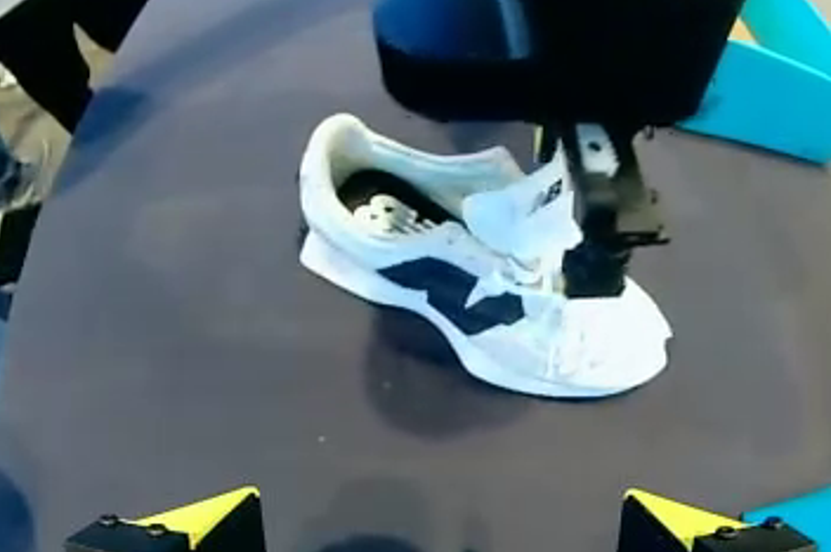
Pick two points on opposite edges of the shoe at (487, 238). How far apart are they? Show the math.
Physical size ≈ 15.1 cm
Edges: (463, 366), (505, 151)
Size in pixels = √((505 − 463)² + (366 − 151)²) = 219 px
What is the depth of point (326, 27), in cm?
49.6
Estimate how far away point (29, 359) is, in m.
0.32
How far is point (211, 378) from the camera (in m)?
0.34
